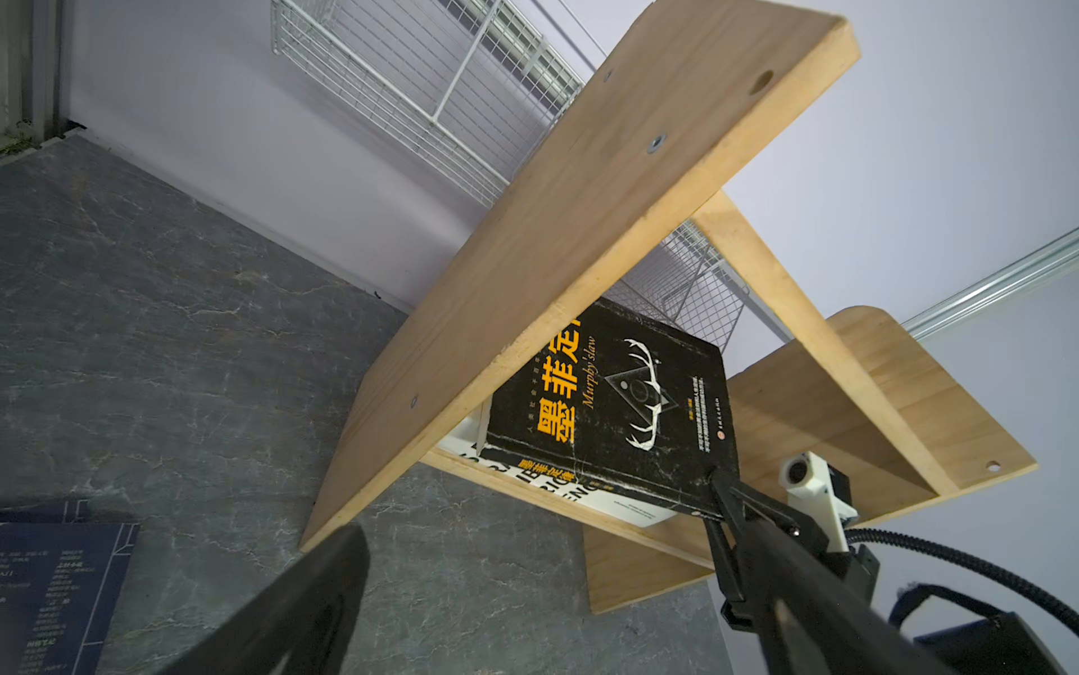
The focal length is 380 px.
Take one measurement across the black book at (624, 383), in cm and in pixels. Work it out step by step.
True span ≈ 14.1 cm
Endpoints: (598, 487), (642, 316)
Span in pixels = √((642 - 598)² + (487 - 316)²) = 177 px
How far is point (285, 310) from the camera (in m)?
0.47
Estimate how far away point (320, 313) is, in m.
0.49
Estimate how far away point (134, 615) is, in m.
0.27
